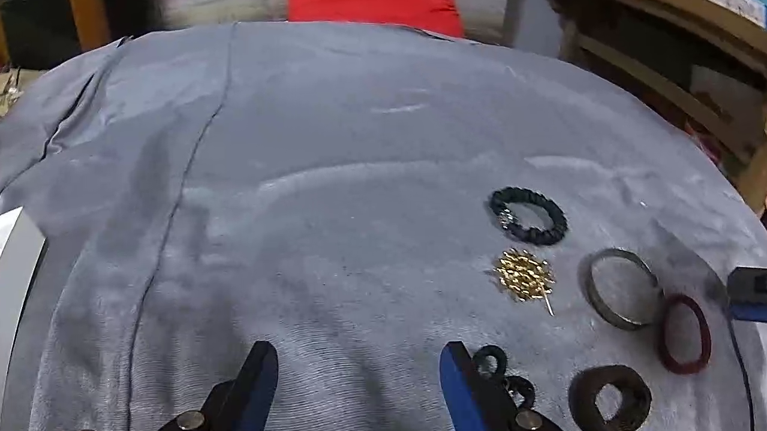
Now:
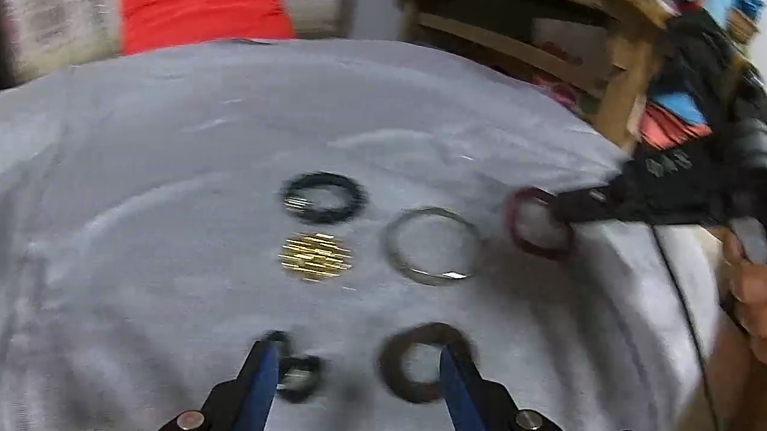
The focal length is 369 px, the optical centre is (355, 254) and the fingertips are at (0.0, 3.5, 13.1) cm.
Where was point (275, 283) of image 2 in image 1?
[485, 294]
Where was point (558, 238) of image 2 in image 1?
[719, 307]
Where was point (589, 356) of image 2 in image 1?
[720, 421]
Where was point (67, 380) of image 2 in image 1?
[232, 348]
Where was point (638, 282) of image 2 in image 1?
[766, 364]
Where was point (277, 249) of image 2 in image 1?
[488, 259]
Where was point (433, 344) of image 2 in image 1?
[618, 386]
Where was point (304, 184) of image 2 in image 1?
[511, 198]
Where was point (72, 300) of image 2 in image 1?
[241, 261]
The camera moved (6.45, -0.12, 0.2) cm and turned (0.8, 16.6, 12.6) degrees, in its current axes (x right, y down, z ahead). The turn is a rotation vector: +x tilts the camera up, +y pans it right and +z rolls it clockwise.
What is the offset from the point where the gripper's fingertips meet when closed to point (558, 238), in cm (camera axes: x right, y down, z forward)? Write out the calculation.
In image 1: (719, 307)
Lens distortion: too large to triangulate
Estimated depth: about 19.6 cm
Right of the camera: about 12.1 cm
Down from the camera: about -1.0 cm
Offset = (right, down, depth) - fingertips = (12.1, -1.0, 19.6) - (0.0, 3.5, 13.1) = (12.1, -4.5, 6.5) cm
Would closing now pinch that exact spot? no
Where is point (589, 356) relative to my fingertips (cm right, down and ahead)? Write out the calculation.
In image 1: (720, 421)
Lens distortion: too large to triangulate
Estimated depth: about 18.2 cm
Right of the camera: about 14.0 cm
Down from the camera: about 6.1 cm
Offset = (right, down, depth) - fingertips = (14.0, 6.1, 18.2) - (0.0, 3.5, 13.1) = (14.0, 2.6, 5.1) cm
Would closing now pinch that exact spot? no
